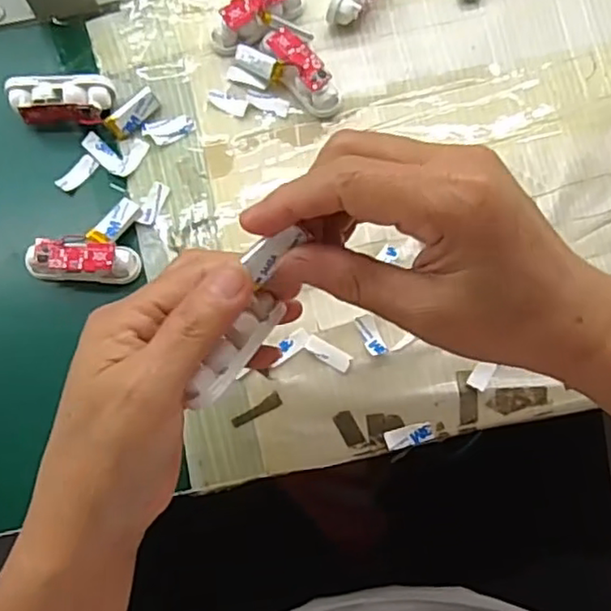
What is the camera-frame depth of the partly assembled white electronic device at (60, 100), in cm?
37.9
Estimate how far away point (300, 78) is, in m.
0.374
